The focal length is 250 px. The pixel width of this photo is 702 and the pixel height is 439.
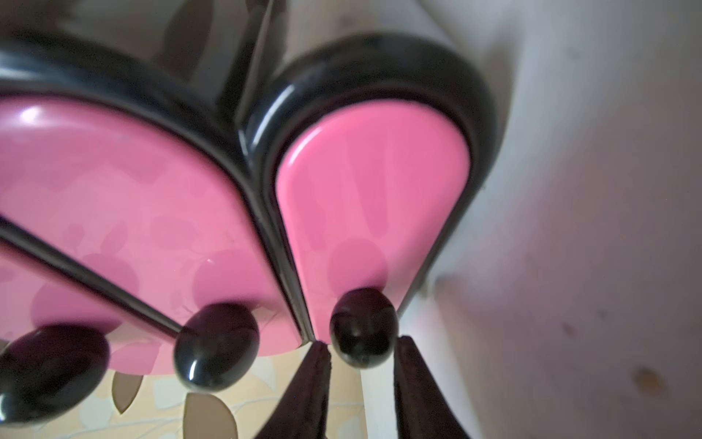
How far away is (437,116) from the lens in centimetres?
5.0

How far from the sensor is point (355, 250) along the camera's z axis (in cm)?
7.9

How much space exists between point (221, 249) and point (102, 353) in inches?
2.93

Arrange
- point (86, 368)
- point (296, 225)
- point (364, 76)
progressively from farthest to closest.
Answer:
point (86, 368) > point (296, 225) > point (364, 76)

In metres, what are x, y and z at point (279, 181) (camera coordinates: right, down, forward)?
(-0.018, -0.007, 0.057)

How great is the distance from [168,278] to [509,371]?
109 mm

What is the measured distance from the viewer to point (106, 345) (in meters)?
0.097

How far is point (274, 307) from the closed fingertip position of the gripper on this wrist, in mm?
38

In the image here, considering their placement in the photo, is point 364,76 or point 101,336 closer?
point 364,76

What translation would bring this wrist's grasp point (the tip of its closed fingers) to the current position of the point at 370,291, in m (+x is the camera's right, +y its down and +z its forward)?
(0.005, -0.023, 0.000)

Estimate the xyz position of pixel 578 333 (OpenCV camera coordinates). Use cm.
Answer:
(4.7, 2.3, 5.2)

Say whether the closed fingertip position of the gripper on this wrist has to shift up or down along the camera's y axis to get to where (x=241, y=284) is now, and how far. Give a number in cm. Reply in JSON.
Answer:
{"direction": "up", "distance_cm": 2.8}

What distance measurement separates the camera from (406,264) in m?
0.090

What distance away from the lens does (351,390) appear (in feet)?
1.606

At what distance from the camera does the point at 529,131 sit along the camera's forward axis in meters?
0.056

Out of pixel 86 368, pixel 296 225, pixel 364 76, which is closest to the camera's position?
pixel 364 76

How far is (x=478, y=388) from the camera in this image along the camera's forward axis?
0.295 feet

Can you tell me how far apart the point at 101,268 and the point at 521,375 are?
0.401 feet

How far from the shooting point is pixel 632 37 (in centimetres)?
3.8

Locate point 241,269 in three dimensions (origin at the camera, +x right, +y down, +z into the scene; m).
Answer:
(-0.037, 0.016, 0.079)

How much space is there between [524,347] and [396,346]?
0.128 ft

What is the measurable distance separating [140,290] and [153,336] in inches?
1.51

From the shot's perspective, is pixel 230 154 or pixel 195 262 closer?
pixel 230 154

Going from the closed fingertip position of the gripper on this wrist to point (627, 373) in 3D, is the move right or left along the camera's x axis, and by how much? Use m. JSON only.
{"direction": "right", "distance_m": 0.048}

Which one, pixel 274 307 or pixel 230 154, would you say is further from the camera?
pixel 274 307

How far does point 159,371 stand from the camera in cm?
13.6
